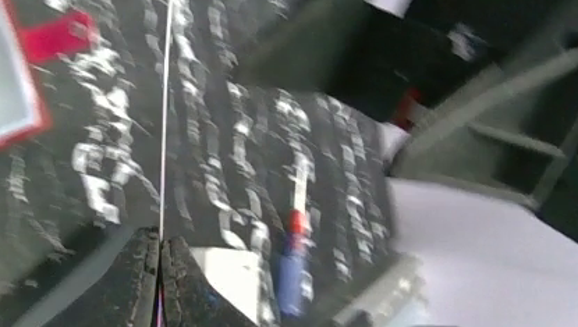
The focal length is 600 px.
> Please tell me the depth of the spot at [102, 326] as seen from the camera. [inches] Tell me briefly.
The depth of the spot at [102, 326] is 3 inches.
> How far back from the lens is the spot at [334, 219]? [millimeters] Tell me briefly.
The range from the camera to the spot at [334, 219] is 717 millimeters.
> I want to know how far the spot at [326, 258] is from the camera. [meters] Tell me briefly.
The spot at [326, 258] is at a depth of 0.69 meters.
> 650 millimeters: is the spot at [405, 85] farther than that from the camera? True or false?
False.
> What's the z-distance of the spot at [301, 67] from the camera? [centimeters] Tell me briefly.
The depth of the spot at [301, 67] is 29 centimeters.
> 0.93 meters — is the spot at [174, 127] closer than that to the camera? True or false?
True.
